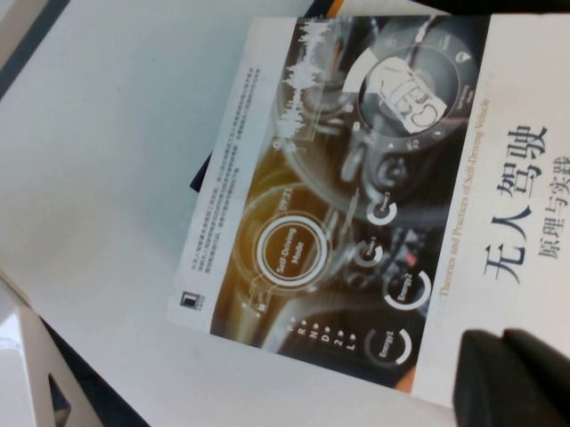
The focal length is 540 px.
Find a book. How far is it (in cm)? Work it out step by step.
Position in the image: (383, 209)
Edges: (369, 17), (369, 380)
Size in pixels = 380 - 17 = 363 px
Real size ≈ 19.4 cm
Depth = focal length * real size / size in pixels = 540 * 19.4 / 363 = 28.9 cm
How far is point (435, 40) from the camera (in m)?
0.283
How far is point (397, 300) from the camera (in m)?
0.252
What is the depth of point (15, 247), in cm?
50.4
